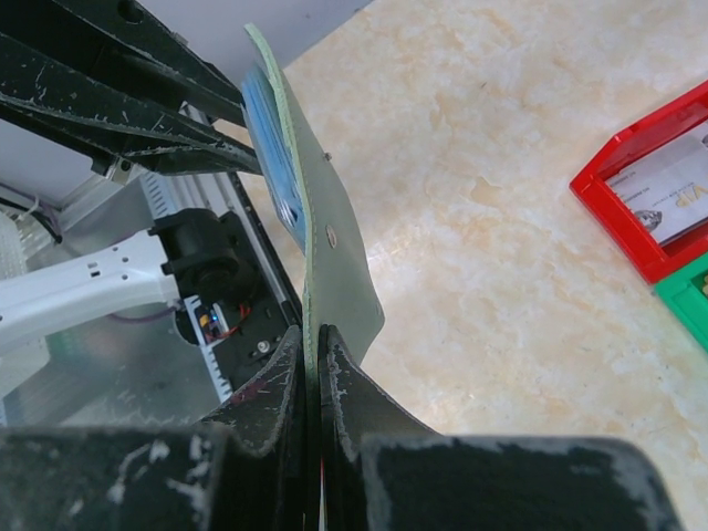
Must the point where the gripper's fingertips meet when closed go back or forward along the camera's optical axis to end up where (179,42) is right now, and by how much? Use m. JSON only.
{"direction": "forward", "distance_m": 0.038}

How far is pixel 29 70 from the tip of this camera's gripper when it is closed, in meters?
0.136

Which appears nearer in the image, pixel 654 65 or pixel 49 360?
pixel 654 65

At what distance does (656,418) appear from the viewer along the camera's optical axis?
0.429 meters

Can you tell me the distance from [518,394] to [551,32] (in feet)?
1.332

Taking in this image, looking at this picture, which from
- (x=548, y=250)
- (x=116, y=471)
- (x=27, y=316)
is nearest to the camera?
(x=116, y=471)

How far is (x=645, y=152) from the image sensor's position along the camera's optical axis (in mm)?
464

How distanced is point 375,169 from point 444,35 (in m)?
0.192

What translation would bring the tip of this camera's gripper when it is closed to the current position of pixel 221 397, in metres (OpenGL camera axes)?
(-0.147, -0.137, -0.415)

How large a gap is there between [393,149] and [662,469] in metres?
0.417

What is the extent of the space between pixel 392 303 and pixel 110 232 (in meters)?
0.452

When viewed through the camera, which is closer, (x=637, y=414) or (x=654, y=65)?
(x=637, y=414)

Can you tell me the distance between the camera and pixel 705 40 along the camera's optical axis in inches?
19.72

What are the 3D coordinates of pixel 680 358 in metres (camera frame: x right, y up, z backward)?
(0.289, -0.083, -0.435)

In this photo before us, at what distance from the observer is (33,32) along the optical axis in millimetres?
167

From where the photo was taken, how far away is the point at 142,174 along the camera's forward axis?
709 millimetres

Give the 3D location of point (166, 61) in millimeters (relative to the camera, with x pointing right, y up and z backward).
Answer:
(-74, 81, -184)

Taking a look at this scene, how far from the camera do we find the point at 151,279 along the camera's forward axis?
0.445 meters

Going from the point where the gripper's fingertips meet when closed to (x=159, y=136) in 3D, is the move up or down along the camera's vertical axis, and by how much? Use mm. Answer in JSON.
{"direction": "up", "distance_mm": 73}

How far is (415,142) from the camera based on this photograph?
1.891 feet

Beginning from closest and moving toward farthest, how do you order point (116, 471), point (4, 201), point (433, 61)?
point (116, 471)
point (433, 61)
point (4, 201)

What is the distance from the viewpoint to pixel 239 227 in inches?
24.50

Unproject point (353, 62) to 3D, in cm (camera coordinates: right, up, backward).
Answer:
(-0.1, 27.0, -63.8)

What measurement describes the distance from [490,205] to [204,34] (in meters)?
0.446

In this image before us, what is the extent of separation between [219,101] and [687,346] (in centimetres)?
44.8

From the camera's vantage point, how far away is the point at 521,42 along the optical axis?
566 mm

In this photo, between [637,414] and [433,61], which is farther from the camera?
[433,61]
